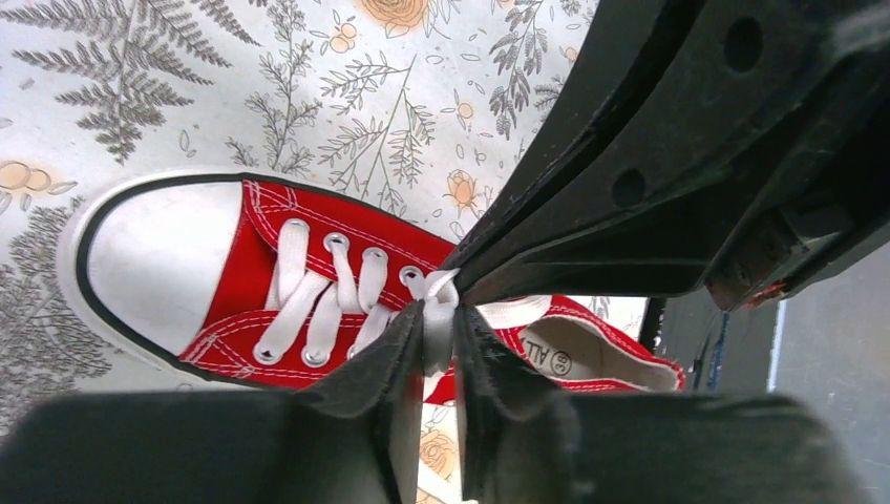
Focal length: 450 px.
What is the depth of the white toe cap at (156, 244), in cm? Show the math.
Physical span ≈ 4.9 cm
Edge pixels: (128, 326), (176, 186)
Span in the image = sqrt((176 - 128)^2 + (326 - 186)^2) = 148 px
Depth = focal length * physical span / span in the image = 450 * 4.9 / 148 = 14.9 cm
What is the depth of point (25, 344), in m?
0.166
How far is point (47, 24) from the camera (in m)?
0.182
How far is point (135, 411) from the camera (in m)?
0.032
